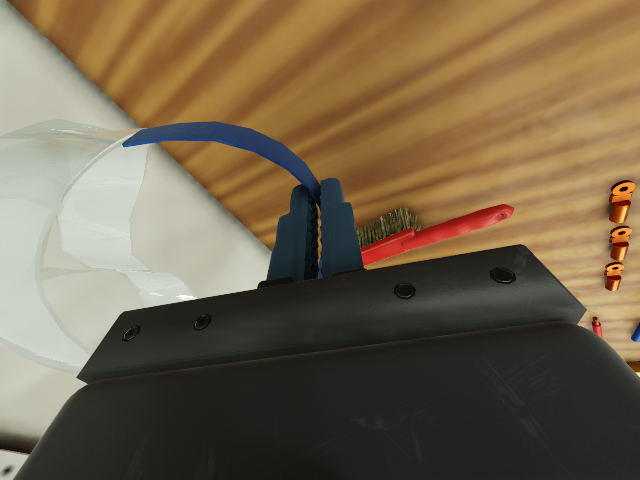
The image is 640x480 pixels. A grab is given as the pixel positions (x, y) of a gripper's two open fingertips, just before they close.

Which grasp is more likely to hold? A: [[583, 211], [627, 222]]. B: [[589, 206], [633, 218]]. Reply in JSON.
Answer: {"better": "B", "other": "slips"}

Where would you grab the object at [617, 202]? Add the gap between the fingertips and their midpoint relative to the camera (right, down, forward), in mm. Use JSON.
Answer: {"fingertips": [[613, 224], [626, 172]], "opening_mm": 90, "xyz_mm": [392, -52, 341]}

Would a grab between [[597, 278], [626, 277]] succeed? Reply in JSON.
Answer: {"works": true}

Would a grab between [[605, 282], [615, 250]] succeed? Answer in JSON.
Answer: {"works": false, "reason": "finger_hits_object"}

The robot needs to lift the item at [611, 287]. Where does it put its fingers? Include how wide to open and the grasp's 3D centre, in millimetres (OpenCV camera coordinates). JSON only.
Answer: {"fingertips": [[599, 277], [628, 273]], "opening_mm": 34, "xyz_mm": [487, 59, 433]}

